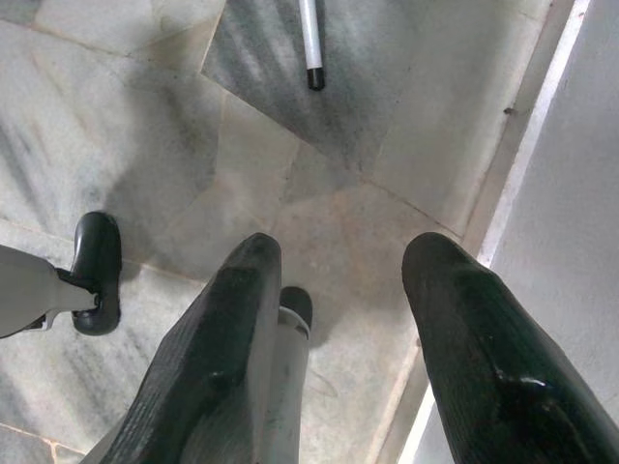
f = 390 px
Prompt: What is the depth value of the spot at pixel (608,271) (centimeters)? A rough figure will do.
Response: 32 cm.

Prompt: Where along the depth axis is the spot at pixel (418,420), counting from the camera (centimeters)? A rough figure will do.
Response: 58 cm.

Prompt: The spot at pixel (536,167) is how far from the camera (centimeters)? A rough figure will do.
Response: 49 cm.

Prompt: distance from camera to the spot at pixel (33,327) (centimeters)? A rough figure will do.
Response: 46 cm.

